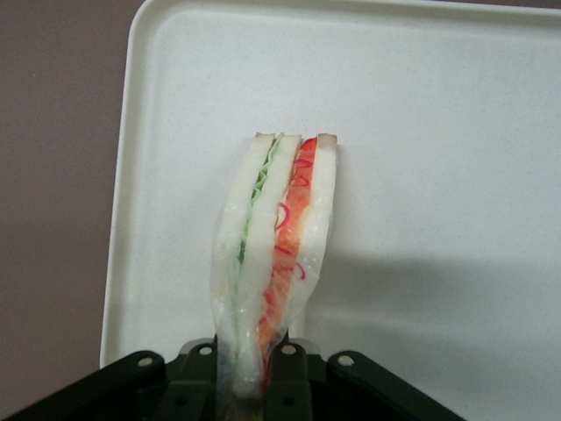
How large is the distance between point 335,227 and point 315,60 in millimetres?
100

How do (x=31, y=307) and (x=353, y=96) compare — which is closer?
(x=353, y=96)

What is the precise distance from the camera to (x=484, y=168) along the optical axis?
0.194 meters

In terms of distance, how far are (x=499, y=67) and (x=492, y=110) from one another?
24 mm

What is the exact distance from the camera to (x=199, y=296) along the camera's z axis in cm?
21.6

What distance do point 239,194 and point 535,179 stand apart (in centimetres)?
16.8

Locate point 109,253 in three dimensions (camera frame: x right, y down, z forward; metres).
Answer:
(-0.115, 0.026, 0.223)

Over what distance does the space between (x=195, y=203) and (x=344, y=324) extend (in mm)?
119

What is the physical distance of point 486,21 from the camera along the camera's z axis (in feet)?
0.622

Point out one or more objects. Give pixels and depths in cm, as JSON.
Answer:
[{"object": "sandwich", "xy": [276, 246], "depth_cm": 13.5}, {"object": "tray", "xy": [438, 131], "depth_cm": 19.5}]

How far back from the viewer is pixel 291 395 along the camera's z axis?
8.8 cm

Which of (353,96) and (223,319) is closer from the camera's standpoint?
(223,319)

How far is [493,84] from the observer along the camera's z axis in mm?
191

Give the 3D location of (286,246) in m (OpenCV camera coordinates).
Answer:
(0.001, 0.013, 0.135)

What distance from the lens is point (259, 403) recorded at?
4.48 inches

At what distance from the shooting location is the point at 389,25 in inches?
7.67

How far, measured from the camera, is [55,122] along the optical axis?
22.1cm

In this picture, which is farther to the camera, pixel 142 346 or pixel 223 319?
pixel 142 346
